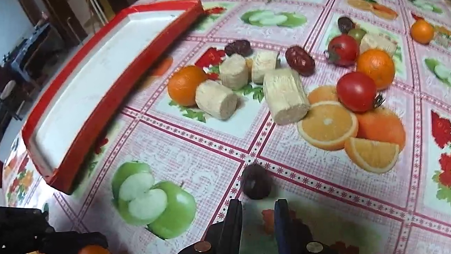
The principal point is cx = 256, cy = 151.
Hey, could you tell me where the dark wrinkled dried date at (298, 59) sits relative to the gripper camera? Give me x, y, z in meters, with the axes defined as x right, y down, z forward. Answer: [0.037, -0.077, 0.170]
